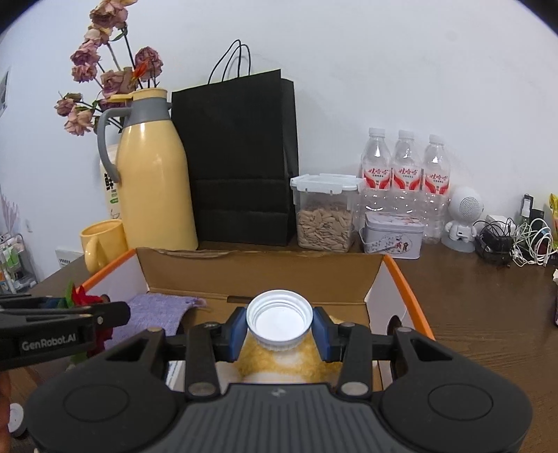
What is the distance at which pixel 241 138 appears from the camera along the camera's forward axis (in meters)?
0.443

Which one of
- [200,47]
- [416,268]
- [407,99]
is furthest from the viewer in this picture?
[200,47]

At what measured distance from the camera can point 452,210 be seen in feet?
1.470

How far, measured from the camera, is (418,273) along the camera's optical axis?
378mm

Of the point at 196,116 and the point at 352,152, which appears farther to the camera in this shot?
the point at 352,152

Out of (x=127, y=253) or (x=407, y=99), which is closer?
(x=127, y=253)

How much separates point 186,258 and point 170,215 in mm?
138

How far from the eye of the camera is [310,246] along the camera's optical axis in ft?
1.553

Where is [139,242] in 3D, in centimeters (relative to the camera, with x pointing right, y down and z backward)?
(-24.8, -1.6, -41.0)

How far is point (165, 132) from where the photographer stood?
37.6 centimetres

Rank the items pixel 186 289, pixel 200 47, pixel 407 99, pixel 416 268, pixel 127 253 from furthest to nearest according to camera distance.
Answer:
pixel 200 47, pixel 407 99, pixel 416 268, pixel 186 289, pixel 127 253

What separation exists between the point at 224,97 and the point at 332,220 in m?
0.309

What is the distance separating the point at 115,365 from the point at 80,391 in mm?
15

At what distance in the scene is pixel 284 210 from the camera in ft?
1.550

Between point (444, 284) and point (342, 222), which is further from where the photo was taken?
point (342, 222)

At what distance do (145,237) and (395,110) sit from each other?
54.5cm

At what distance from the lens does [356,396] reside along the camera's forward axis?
53mm

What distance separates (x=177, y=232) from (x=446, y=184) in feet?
1.708

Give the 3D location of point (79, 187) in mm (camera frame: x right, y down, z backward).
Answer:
(-770, -244, -754)

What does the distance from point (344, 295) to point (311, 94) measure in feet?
1.381

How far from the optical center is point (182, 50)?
1.577ft

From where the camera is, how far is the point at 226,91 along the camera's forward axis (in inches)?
16.37

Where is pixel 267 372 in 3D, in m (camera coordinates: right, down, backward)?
(-0.008, 0.080, -0.158)
